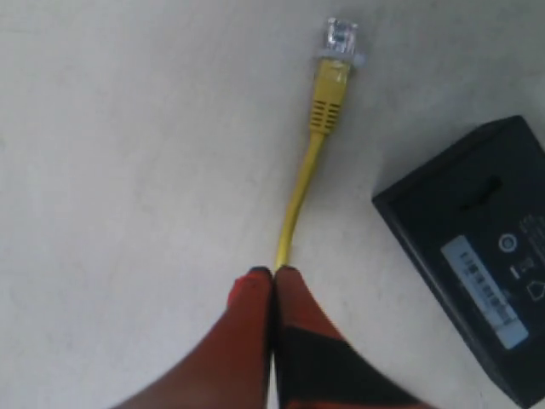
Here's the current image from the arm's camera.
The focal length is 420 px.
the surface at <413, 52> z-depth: 158 mm.
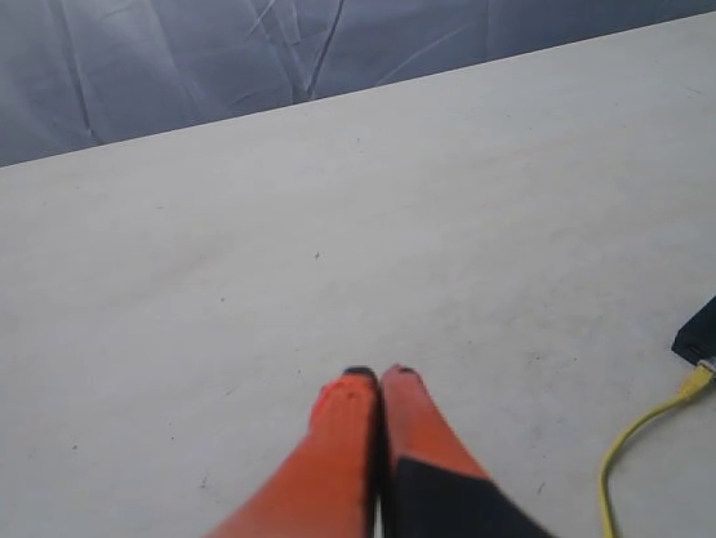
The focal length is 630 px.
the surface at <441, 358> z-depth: 450 mm.
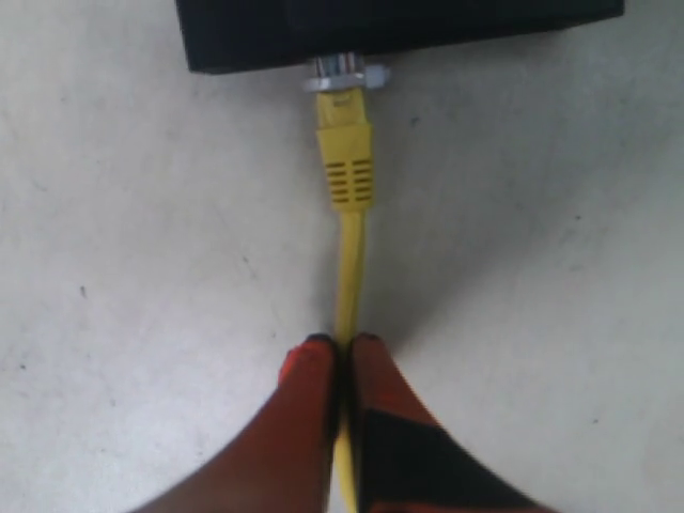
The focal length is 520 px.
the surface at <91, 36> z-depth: 117 mm.
